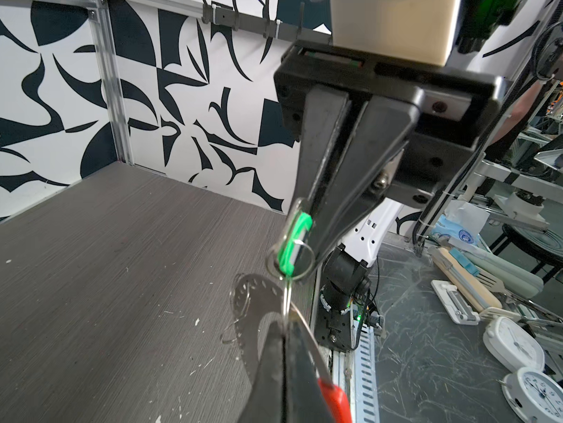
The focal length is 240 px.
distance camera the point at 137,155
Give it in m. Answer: about 0.846 m
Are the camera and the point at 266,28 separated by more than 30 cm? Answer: yep
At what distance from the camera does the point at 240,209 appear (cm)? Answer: about 72.7 cm
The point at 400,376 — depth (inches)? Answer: about 17.3 in
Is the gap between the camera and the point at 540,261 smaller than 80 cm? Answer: nope
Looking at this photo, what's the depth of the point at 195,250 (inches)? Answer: about 22.6 in
